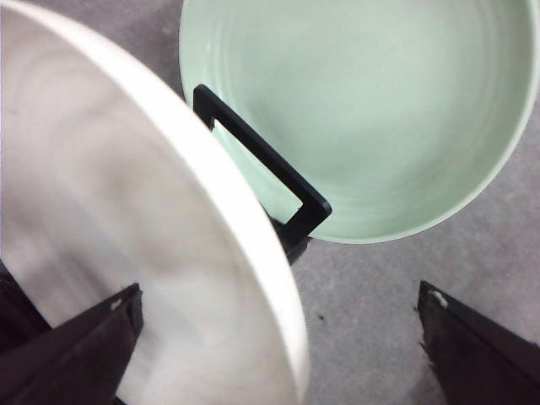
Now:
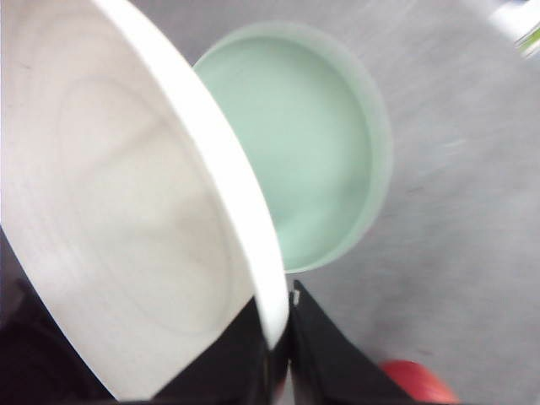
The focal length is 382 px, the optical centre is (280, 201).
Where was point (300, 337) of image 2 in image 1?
on the gripper
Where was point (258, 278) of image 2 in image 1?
moved
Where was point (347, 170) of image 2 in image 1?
[454, 99]
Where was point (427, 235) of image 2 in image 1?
[523, 194]
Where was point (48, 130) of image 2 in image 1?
out of view
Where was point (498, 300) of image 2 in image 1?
out of view
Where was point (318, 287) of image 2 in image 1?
[383, 262]
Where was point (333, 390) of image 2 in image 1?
on the gripper
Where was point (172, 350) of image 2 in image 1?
out of view
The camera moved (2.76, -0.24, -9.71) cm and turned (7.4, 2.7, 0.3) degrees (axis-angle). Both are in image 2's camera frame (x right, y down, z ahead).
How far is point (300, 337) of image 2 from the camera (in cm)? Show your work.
In image 1: it moves with the camera, so can't triangulate
Depth by eye ~ 9.1 cm
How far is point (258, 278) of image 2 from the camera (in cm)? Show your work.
In image 1: it moved, so can't triangulate
Depth by eye ~ 9.0 cm
